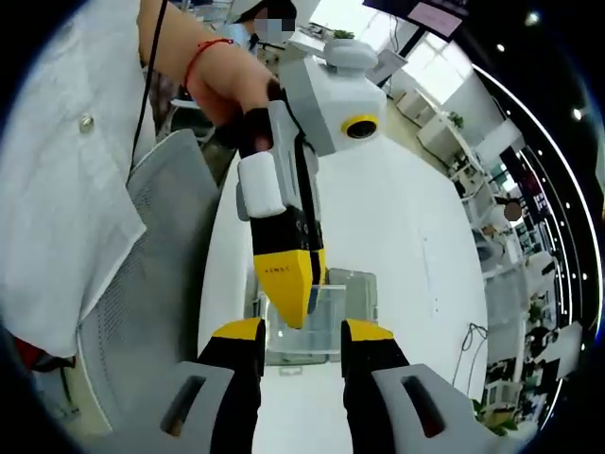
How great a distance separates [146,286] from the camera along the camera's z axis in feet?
0.625

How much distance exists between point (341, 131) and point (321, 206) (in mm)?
311

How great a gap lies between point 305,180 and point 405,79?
16.700 feet

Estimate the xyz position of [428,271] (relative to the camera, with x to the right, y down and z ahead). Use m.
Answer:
(0.376, 0.121, 0.505)

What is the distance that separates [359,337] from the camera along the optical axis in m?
0.081

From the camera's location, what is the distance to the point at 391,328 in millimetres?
377

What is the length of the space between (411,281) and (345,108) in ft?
1.596

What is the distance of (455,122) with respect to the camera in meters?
2.694

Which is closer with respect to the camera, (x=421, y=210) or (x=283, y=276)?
(x=283, y=276)

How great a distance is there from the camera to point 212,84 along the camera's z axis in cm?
10.9

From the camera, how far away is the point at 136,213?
14.9 cm

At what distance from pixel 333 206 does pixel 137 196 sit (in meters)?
0.383

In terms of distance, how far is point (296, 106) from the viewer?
0.333 ft

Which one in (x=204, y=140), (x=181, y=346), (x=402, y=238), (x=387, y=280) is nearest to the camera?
(x=181, y=346)

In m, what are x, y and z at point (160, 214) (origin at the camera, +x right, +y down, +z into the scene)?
(-0.187, -0.023, 0.214)

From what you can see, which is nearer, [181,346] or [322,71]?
[322,71]

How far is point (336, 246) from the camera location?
1.340 ft
